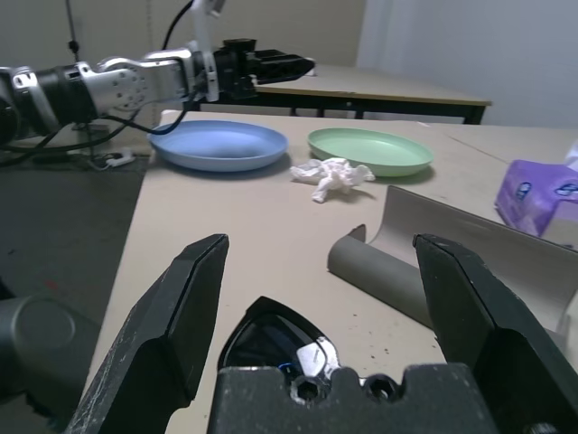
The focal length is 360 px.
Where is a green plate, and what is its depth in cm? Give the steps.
Position in the image: (392, 155)
Edge pixels: (309, 141), (430, 163)
Size in the image = sqrt((430 - 309)^2 + (163 - 141)^2) = 123 px
Actual size ≈ 18.2 cm
Distance = focal length * actual size / size in the image = 360 * 18.2 / 123 = 53.3 cm
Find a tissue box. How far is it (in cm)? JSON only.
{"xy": [536, 202], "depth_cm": 33.1}
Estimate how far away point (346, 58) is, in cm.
244.6
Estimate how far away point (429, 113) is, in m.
1.385
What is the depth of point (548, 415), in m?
0.066
